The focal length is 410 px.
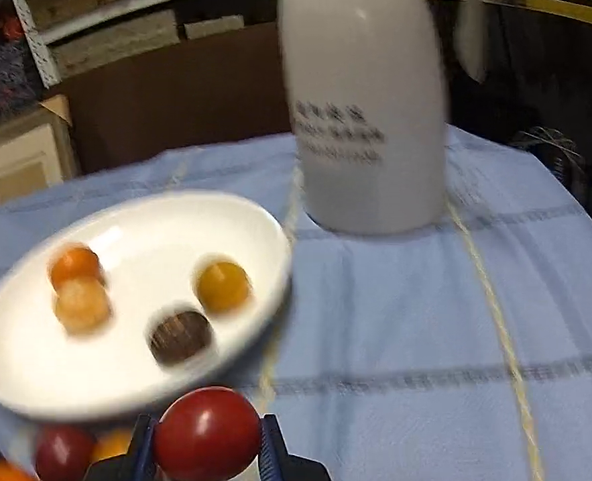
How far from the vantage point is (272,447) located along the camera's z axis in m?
0.096

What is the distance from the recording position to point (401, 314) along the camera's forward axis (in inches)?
10.65

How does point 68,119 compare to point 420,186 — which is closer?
point 420,186

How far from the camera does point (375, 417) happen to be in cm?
20.5

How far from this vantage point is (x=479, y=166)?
0.439 meters

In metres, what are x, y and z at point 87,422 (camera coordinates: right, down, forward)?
(-0.120, 0.105, 0.201)

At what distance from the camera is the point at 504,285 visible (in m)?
0.280

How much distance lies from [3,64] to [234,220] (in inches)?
50.75

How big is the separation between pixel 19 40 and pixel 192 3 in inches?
23.02

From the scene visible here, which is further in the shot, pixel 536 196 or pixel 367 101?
pixel 536 196

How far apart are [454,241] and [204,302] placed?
0.212 meters

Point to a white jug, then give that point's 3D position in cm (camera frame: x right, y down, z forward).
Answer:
(367, 88), at (5.6, -11.3, 28.9)

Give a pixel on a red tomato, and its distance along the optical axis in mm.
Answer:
(208, 435), 97 mm

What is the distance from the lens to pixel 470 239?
1.097 feet

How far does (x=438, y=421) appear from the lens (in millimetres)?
198

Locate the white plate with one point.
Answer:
(19, 349)

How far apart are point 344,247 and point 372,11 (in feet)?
0.628

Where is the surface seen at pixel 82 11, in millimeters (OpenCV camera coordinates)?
(-546, -693, 937)

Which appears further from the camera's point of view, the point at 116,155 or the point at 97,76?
the point at 116,155

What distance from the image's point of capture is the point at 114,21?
3.306 feet
